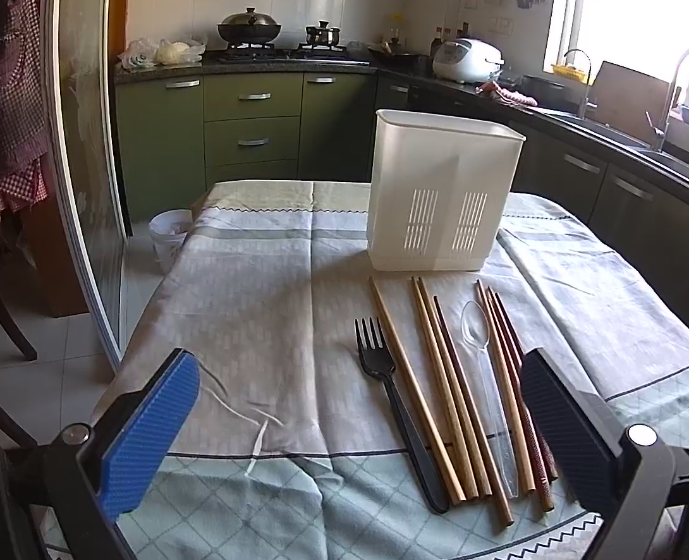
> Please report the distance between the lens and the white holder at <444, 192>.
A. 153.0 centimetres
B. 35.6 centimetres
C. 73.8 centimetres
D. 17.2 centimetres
B
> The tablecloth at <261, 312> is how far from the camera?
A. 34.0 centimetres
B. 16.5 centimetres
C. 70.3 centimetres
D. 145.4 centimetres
A
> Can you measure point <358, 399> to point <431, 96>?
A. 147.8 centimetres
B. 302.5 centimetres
A
